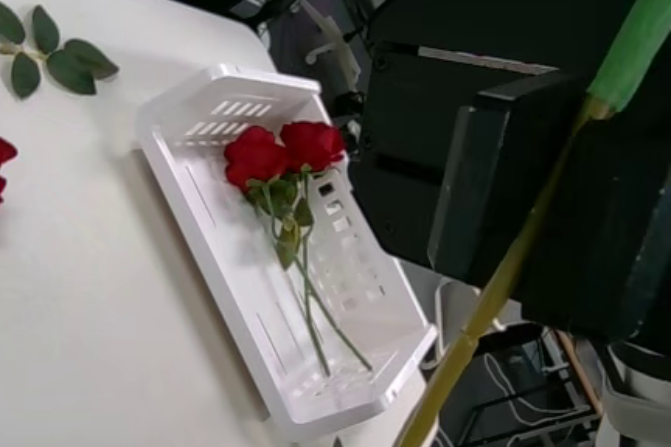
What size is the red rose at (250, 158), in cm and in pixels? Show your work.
Physical size: about 7.0 cm
Edge pixels: (225, 171), (279, 144)
Apparent size = sqrt((279 - 225)^2 + (171 - 144)^2) = 60 px
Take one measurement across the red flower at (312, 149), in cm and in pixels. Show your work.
Physical size: about 5.6 cm
Edge pixels: (312, 123), (312, 171)
Apparent size = 171 - 123 = 48 px
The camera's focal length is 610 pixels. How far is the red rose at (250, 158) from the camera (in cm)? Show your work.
Depth = focal length * physical size / apparent size = 610 * 7.0 / 60 = 71.2 cm
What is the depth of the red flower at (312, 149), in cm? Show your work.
Depth = focal length * physical size / apparent size = 610 * 5.6 / 48 = 71.2 cm
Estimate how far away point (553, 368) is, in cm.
467.6
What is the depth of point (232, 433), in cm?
56.4
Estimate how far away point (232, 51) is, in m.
0.91
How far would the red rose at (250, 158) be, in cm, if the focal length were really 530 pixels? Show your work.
Depth = focal length * physical size / apparent size = 530 * 7.0 / 60 = 61.8 cm
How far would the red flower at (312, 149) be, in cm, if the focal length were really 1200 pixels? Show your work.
Depth = focal length * physical size / apparent size = 1200 * 5.6 / 48 = 140.0 cm
